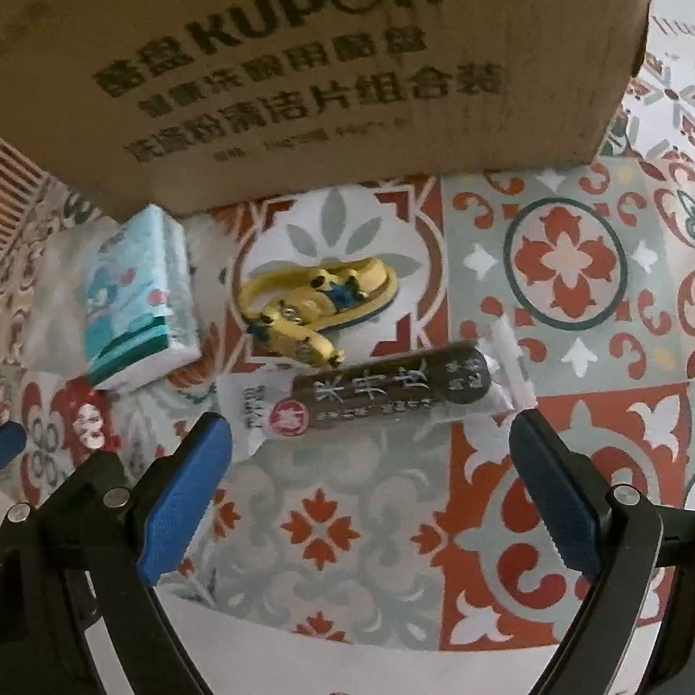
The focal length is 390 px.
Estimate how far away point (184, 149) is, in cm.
12.4
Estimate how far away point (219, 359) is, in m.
0.153
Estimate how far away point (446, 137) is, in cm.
12.6
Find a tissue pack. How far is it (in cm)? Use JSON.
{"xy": [142, 296], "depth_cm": 13.6}
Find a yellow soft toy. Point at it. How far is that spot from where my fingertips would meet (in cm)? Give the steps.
Where the fingertips would meet: pixel (372, 415), depth ~ 12.9 cm
Yellow soft toy: pixel (313, 303), depth ~ 13.1 cm
Forward = object depth - fingertip depth = 13.1 - 12.9 = 0.2 cm
Right of the fingertips ~ -2.0 cm
Down from the fingertips ~ -3.8 cm
Straight-line distance = sqrt(forward**2 + right**2 + down**2) = sqrt(0.2**2 + (-2.0)**2 + (-3.8)**2) = 4.3 cm
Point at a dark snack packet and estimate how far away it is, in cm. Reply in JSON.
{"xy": [388, 390], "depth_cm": 12.0}
